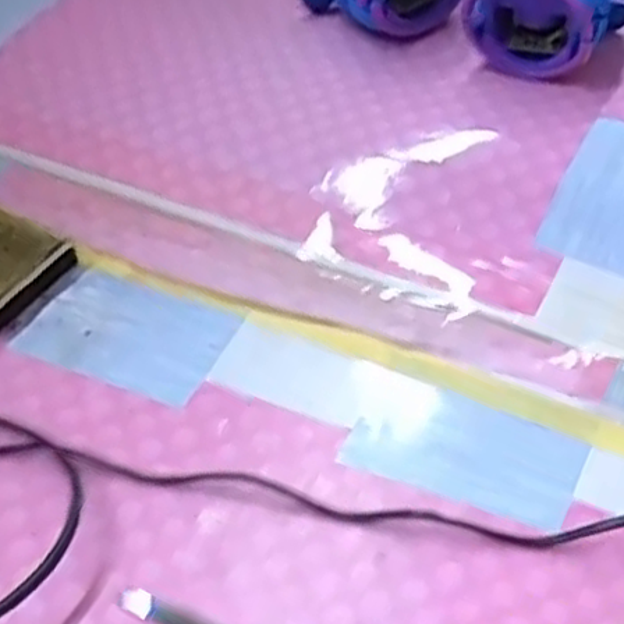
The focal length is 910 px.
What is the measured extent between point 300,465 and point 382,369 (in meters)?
0.07

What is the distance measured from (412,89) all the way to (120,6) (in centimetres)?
23.5

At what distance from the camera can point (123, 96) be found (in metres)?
0.62

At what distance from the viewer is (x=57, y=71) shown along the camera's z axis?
2.106 feet

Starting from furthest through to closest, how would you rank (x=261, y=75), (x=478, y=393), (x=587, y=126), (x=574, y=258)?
(x=261, y=75) → (x=587, y=126) → (x=574, y=258) → (x=478, y=393)

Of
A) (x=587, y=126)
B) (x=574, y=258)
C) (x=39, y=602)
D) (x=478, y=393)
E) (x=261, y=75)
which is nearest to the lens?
(x=39, y=602)

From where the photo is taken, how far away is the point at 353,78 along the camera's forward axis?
60.2cm

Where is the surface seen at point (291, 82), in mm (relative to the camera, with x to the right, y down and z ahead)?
(-10, -141, 610)

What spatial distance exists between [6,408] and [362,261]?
0.651 ft

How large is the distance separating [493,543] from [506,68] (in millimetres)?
334

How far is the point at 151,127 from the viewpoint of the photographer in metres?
0.60

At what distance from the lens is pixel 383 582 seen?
373 millimetres

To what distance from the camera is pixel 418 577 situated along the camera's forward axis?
372 mm

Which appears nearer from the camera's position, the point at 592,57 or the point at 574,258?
the point at 574,258

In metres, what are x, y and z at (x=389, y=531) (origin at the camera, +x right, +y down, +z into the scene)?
(0.034, 0.096, 0.390)

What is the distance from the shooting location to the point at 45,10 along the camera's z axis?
2.272ft

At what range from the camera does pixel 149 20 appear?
0.68 meters

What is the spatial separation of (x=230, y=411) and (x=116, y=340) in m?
0.08

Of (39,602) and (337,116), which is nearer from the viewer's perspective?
(39,602)

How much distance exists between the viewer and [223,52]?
641mm

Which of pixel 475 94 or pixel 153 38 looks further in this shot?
pixel 153 38

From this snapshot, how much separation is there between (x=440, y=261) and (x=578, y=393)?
4.71 inches

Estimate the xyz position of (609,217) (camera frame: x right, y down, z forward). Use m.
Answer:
(0.164, -0.051, 0.498)
